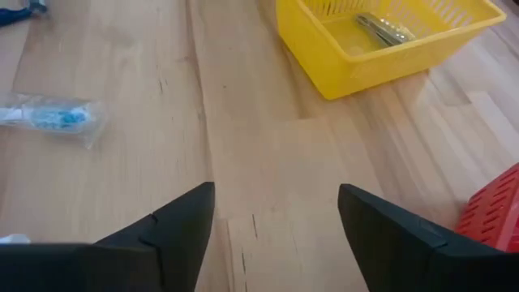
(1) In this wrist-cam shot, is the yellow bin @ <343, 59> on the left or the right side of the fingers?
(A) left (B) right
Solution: (B) right
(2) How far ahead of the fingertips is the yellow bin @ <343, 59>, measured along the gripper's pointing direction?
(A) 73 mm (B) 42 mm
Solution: (A) 73 mm
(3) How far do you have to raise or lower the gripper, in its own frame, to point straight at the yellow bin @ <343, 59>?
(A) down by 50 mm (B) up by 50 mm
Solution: (B) up by 50 mm
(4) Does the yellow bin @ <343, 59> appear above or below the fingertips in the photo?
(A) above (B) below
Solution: (A) above
